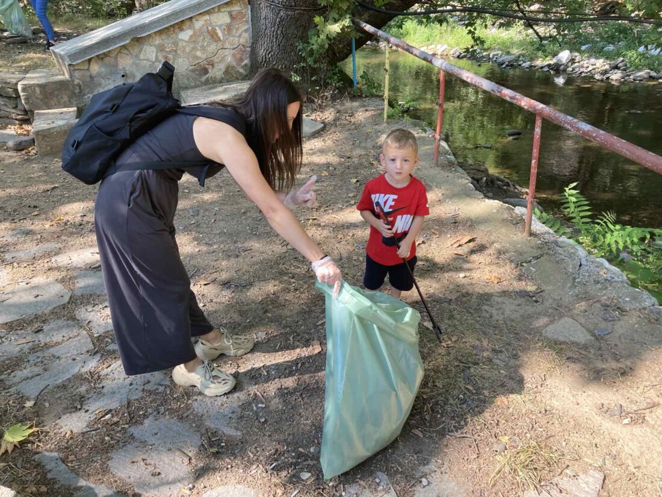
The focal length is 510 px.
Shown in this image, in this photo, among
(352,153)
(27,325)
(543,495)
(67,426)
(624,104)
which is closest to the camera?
(543,495)

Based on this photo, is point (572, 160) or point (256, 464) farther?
point (572, 160)

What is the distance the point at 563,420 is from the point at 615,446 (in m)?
0.20

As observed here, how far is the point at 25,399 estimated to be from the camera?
7.48ft

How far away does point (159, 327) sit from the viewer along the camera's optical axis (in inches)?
81.4

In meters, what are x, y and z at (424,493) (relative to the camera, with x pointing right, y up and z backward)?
(0.34, -0.89, -1.87)

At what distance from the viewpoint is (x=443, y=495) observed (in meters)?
1.86

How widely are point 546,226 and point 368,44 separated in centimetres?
1401

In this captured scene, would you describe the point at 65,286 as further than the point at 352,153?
No

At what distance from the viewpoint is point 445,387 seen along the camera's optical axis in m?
2.31

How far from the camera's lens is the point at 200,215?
416 cm

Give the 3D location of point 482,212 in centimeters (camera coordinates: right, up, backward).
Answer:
(116, 28, -392)

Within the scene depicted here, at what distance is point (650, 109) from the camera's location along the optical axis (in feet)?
32.7

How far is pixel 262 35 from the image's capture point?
6.02 meters

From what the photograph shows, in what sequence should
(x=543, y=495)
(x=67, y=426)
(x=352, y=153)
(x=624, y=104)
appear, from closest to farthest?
1. (x=543, y=495)
2. (x=67, y=426)
3. (x=352, y=153)
4. (x=624, y=104)

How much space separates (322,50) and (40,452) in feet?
16.3

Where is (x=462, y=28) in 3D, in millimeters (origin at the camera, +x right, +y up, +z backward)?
(4459, 7470, -17391)

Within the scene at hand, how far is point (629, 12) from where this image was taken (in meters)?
6.13

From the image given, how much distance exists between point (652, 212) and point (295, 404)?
19.3 feet

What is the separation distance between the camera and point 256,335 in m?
2.74

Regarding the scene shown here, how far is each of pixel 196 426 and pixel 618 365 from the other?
1.95 meters

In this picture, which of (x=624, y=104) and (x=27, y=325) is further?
(x=624, y=104)

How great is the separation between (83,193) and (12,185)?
67 centimetres
